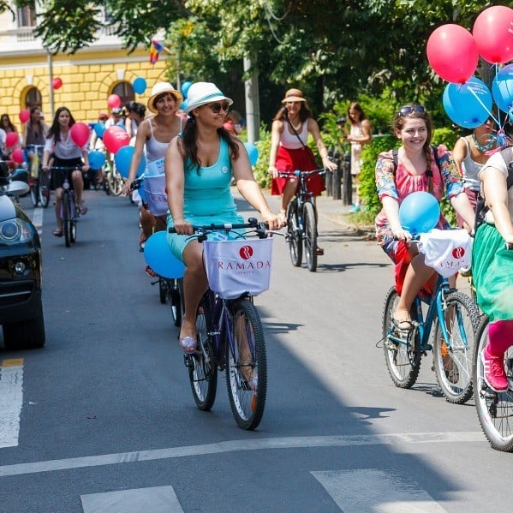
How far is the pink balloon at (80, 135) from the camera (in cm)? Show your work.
Edge pixels: (81, 122), (81, 148)
Physical size ~ 37.5 cm
Size in pixels = 148 - 122 = 26 px
Focal length ~ 1270 px
Depth = focal length * physical size / size in pixels = 1270 * 37.5 / 26 = 1831.7 cm
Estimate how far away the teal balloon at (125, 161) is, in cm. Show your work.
Edge pixels: (129, 144), (122, 177)
Physical size ~ 34.9 cm
Size in pixels = sqrt((129 - 122)**2 + (177 - 144)**2) = 34 px
Depth = focal length * physical size / size in pixels = 1270 * 34.9 / 34 = 1303.6 cm
